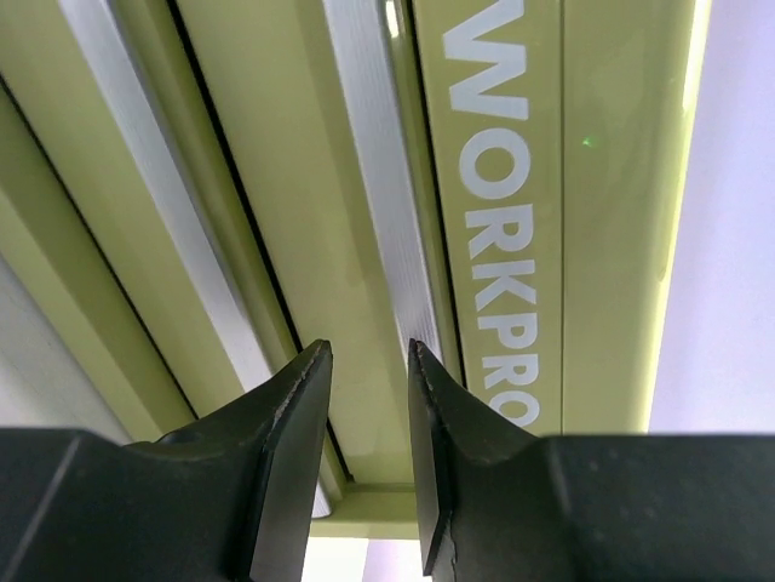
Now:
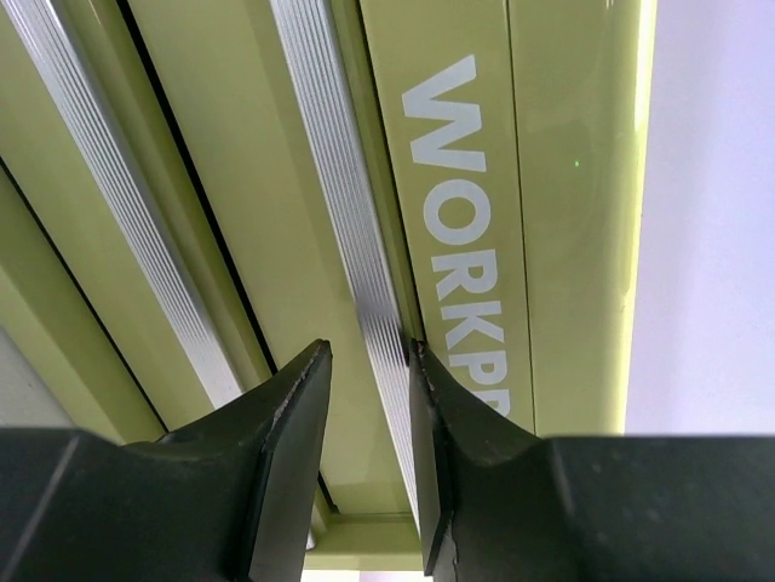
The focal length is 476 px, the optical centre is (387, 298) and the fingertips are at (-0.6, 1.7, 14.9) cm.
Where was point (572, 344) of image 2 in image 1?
[606, 308]
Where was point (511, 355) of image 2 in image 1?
[542, 318]
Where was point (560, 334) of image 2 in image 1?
[594, 296]
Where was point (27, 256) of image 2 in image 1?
[47, 212]
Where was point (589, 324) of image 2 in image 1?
[625, 288]
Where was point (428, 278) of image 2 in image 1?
[460, 235]
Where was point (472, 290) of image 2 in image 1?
[506, 248]
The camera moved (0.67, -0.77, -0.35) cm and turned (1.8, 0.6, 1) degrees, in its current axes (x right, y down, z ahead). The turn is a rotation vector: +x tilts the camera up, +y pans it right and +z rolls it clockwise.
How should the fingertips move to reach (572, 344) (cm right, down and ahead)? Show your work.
In image 1: (606, 308)
Lens distortion: small
With the camera's turn undone = (606, 308) rotated by (-1.8, -0.6, -1) degrees = (600, 319)
Disparity in x = 600 - 572 = 28 px
Pixels from centre = 600 - 387 = 213 px
Depth = (focal length * move right - pixels from centre * move ahead) / disparity = (476 * 0.67 - 213 * (-0.35)) / 28 = (318.92 - (-74.55)) / 28 = 393.47 / 28 = 14.1 cm
Right of the camera = (x - centre x) * depth / focal length = (572 - 387) * 14.1 / 476 = 5.5 cm
Down from the camera = (y - centre y) * depth / focal length = (344 - 298) * 14.1 / 476 = 1.4 cm
Offset = (right, down, depth) - fingertips = (5.5, 1.4, 14.1) - (-0.6, 1.7, 14.9) = (6.1, -0.3, -0.8) cm
If I closed now, would that point be between the fingertips? no
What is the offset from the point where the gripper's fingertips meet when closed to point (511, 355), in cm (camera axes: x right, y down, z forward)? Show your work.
In image 1: (542, 318)
Lens distortion: small
With the camera's turn undone = (542, 318) rotated by (-1.8, -0.6, -1) degrees = (537, 330)
Disparity in x = 537 - 511 = 26 px
Pixels from centre = 537 - 387 = 150 px
Depth = (focal length * move right - pixels from centre * move ahead) / disparity = (476 * 0.67 - 150 * (-0.35)) / 26 = (318.92 - (-52.5)) / 26 = 371.42 / 26 = 14.3 cm
Right of the camera = (x - centre x) * depth / focal length = (511 - 387) * 14.3 / 476 = 3.7 cm
Down from the camera = (y - centre y) * depth / focal length = (355 - 298) * 14.3 / 476 = 1.7 cm
Offset = (right, down, depth) - fingertips = (3.7, 1.7, 14.3) - (-0.6, 1.7, 14.9) = (4.3, 0.0, -0.6) cm
If I closed now, would that point be between the fingertips? maybe
